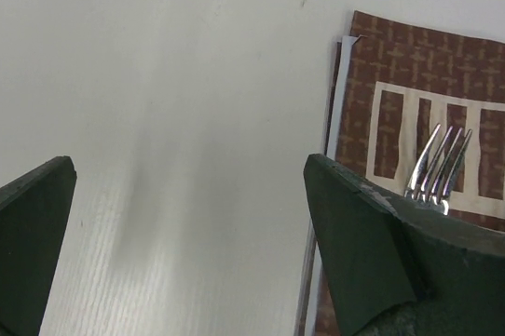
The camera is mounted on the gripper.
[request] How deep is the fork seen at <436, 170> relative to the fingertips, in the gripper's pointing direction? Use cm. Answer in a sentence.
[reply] Depth-wise, along the approach, the fork seen at <436, 170> lies in front of the fingers by 4.8 centimeters.
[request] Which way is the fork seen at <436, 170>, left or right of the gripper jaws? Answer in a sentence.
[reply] Relative to the end effector, the fork seen at <436, 170> falls on the right.
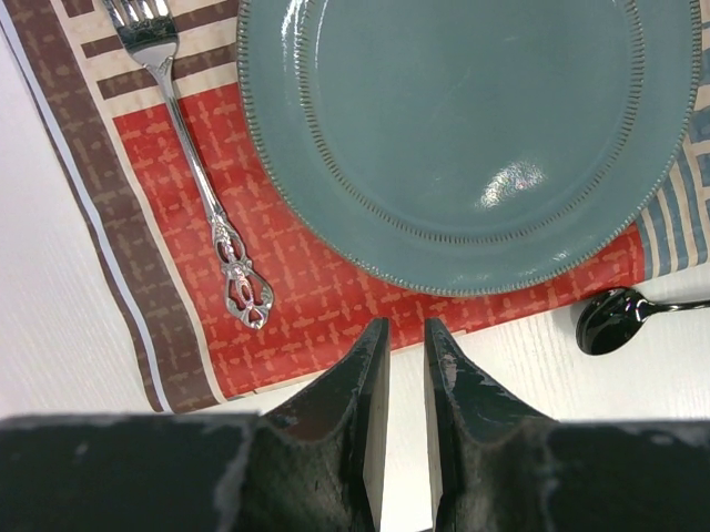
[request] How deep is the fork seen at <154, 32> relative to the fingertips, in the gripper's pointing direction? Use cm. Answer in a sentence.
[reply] Depth-wise, along the approach, the fork seen at <154, 32> lies in front of the fingers by 15.0 centimeters.
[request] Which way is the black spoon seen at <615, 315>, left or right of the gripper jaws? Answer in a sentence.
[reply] Relative to the end effector, the black spoon seen at <615, 315> falls on the right.
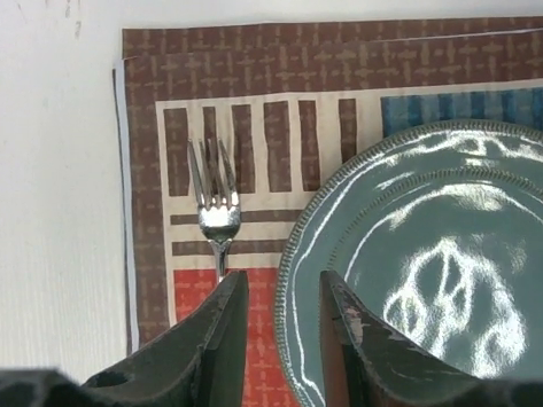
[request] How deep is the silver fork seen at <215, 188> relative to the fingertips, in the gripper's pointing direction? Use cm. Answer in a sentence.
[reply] Depth-wise, along the approach, the silver fork seen at <215, 188> lies in front of the fingers by 13.4 centimeters.
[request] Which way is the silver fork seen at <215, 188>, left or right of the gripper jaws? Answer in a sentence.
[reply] Relative to the end effector, the silver fork seen at <215, 188> falls on the left.
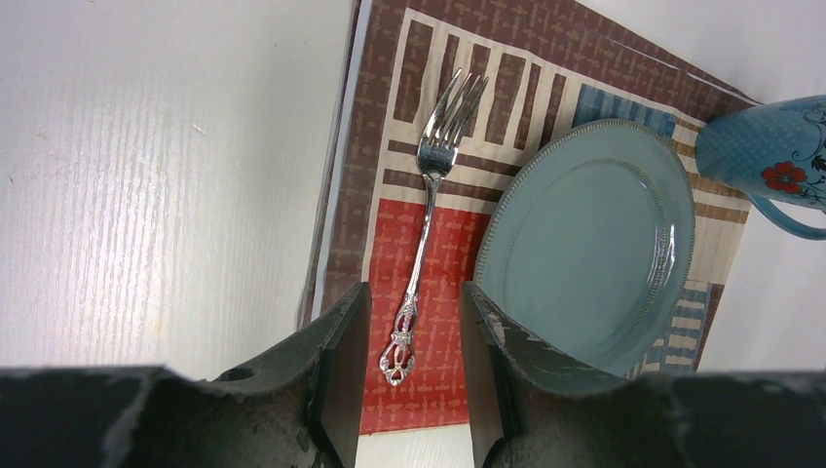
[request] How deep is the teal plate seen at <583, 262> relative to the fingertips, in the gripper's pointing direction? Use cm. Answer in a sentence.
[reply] Depth-wise, along the approach, the teal plate seen at <583, 262> lies in front of the fingers by 11.1 centimeters.
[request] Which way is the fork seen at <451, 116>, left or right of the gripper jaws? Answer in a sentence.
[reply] Relative to the end effector, the fork seen at <451, 116> falls on the right.
